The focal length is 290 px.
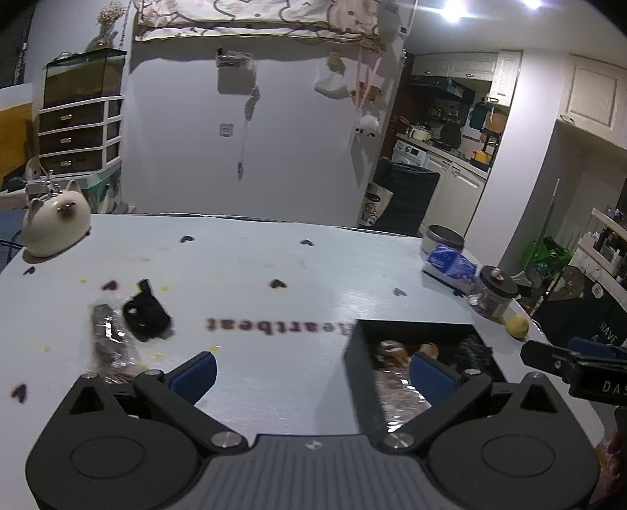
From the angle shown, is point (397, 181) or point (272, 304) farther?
point (397, 181)

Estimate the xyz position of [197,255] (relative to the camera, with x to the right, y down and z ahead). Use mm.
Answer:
(-214, -54, 517)

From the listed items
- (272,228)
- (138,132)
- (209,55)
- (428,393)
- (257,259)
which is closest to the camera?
(428,393)

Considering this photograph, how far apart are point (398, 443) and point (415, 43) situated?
3322 mm

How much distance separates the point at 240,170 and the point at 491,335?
1099 millimetres

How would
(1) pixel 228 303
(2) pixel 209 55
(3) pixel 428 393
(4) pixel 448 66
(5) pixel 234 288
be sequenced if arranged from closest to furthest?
1. (3) pixel 428 393
2. (1) pixel 228 303
3. (5) pixel 234 288
4. (2) pixel 209 55
5. (4) pixel 448 66

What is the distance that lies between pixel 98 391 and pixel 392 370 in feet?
1.111

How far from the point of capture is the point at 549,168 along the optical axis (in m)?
1.248

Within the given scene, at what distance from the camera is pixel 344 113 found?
106.8 cm

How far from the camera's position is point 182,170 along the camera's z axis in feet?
3.604

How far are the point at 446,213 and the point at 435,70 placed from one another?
1.604 m

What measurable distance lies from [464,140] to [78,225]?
320.3 centimetres

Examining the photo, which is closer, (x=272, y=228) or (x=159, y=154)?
(x=272, y=228)

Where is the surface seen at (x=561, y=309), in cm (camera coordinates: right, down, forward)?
(143.8, 14.5, 122.6)

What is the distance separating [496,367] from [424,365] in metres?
0.298

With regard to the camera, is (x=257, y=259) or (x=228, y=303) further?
(x=257, y=259)

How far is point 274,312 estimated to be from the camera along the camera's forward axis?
17.17 inches

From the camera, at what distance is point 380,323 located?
1.178 ft

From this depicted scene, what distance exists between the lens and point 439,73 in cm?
215.9

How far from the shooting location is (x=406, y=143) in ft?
9.041

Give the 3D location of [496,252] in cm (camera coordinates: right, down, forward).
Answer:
(123.7, -21.5, 168.2)

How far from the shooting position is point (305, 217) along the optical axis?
133.1cm

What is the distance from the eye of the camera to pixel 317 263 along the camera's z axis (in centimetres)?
57.3
